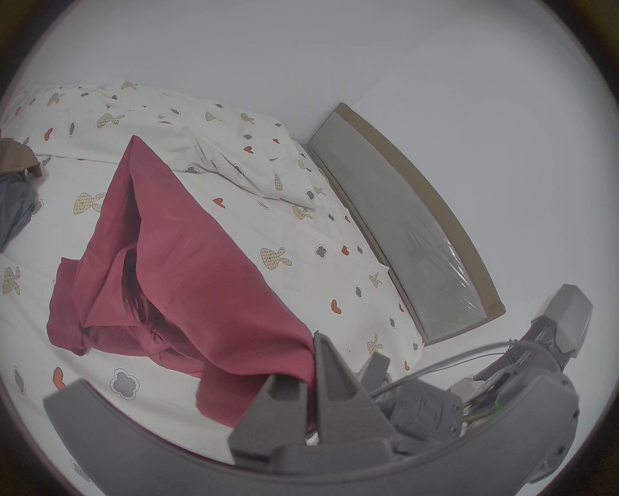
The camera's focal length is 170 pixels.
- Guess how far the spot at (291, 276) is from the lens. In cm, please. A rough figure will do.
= 42
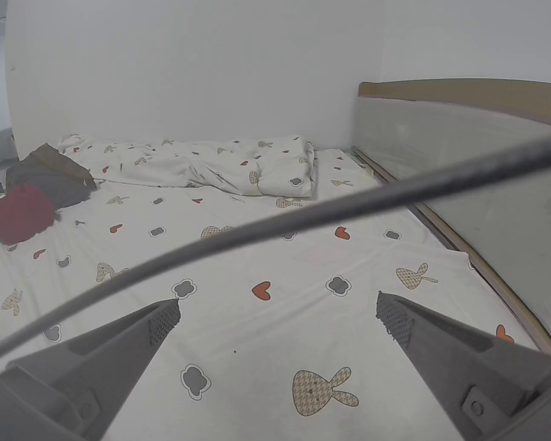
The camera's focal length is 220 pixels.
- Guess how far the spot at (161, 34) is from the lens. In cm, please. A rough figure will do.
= 94
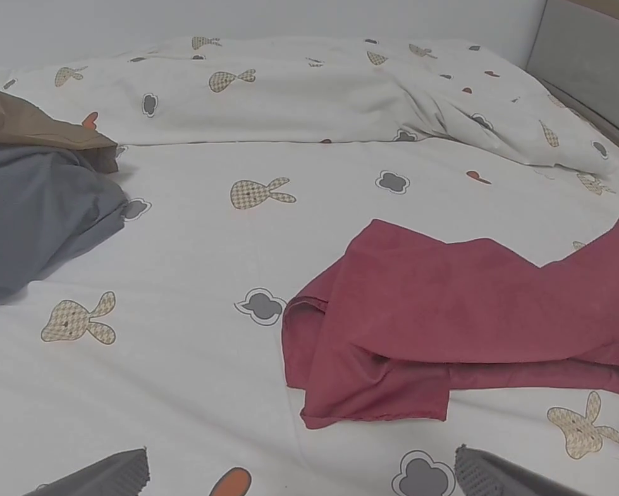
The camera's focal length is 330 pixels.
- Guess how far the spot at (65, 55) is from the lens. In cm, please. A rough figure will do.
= 74
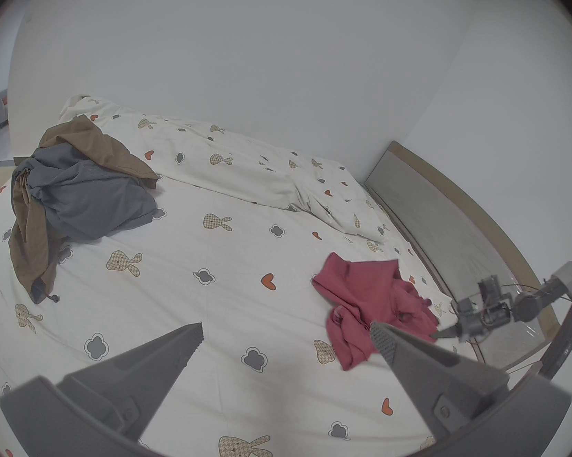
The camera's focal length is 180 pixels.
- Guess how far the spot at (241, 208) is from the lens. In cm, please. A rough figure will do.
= 56
